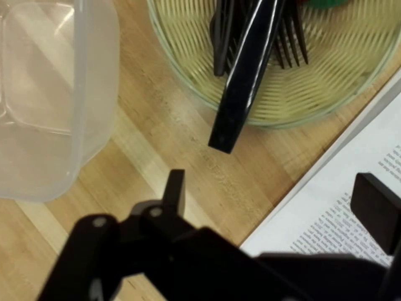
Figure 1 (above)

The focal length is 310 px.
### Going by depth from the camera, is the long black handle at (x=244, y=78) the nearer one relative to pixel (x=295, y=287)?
No

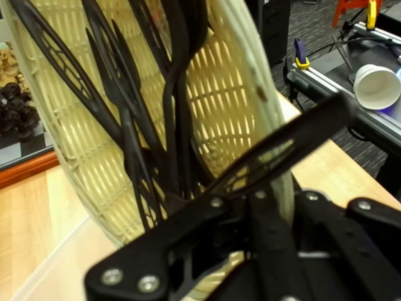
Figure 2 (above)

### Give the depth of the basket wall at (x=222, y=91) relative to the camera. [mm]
178 mm

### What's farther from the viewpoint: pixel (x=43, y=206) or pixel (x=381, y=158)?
Pixel (x=381, y=158)

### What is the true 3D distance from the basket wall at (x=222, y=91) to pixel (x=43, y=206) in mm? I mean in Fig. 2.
404 mm

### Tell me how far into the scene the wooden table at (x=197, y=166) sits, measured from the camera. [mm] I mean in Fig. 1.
270 mm

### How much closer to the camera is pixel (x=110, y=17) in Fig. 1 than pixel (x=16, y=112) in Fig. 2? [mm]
260 mm

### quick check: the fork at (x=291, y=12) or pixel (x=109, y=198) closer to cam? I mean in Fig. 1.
The fork at (x=291, y=12)

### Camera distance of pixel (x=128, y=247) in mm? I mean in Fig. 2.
94 mm

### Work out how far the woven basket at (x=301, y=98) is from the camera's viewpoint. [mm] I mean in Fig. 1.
202 mm

